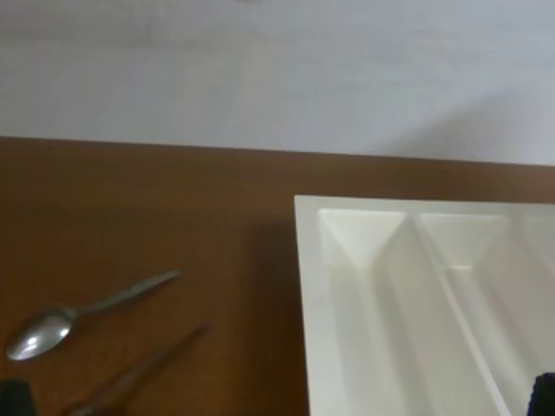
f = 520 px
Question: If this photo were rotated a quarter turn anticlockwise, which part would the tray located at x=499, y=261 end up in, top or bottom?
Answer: Top.

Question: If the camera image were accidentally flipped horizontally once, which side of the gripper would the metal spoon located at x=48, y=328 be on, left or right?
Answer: Right.

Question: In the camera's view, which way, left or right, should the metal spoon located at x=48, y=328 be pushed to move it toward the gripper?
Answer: Right.

